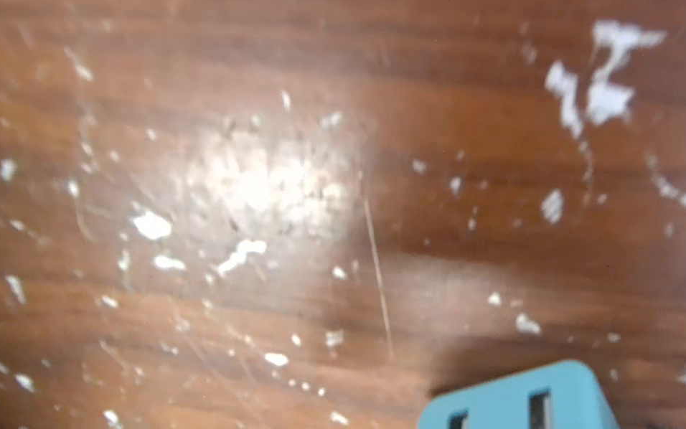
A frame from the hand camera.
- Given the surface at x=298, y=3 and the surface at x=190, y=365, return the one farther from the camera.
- The surface at x=190, y=365.
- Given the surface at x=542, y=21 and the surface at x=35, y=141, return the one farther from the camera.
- The surface at x=35, y=141.
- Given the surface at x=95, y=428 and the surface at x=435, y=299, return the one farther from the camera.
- The surface at x=95, y=428.
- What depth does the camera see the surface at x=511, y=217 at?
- 8.8 cm.
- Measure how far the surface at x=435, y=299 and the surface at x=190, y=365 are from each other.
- 6.6 cm.
